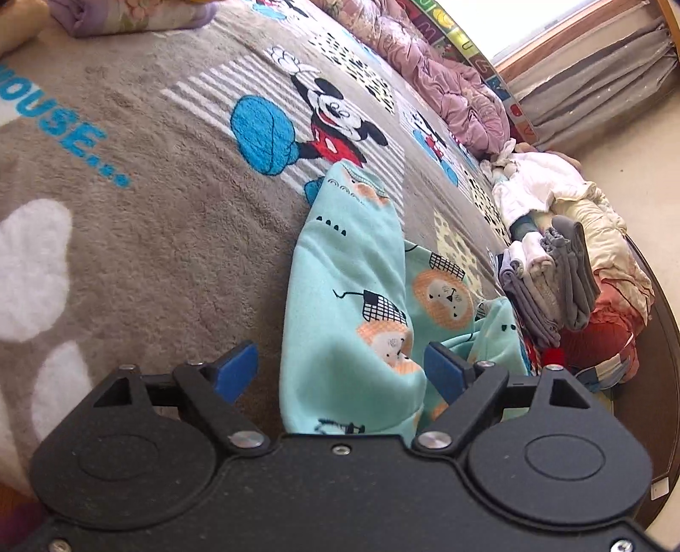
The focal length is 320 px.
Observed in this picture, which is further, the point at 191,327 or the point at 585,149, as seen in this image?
the point at 585,149

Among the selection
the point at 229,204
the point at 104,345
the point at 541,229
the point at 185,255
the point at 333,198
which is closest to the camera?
the point at 104,345

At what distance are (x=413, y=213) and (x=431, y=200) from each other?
107mm

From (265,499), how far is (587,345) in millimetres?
1007

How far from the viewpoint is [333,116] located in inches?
15.91

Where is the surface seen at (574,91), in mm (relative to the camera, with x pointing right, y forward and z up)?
(1361, 1237, 1066)

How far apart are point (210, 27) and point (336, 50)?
46.3 centimetres

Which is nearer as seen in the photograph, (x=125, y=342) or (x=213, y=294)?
(x=125, y=342)

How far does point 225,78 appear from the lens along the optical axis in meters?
0.275

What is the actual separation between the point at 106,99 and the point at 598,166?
2.271 metres

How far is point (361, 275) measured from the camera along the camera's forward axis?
22.1 centimetres

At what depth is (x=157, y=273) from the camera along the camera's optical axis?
0.149 m

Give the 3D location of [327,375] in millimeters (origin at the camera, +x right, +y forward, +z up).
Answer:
(-7, 154, -51)

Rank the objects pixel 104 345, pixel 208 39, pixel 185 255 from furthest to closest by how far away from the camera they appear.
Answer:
pixel 208 39 → pixel 185 255 → pixel 104 345

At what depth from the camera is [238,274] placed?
7.41 inches

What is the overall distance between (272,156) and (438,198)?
1.239 ft

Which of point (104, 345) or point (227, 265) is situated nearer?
point (104, 345)

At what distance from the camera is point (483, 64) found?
131.3 cm

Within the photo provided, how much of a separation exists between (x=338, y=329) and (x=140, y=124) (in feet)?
0.649

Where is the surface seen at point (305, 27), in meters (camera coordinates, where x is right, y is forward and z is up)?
(-0.090, 0.606, 0.609)

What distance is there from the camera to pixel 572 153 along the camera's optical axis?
1571mm

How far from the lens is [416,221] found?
43.2cm

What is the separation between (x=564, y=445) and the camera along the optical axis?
0.159ft
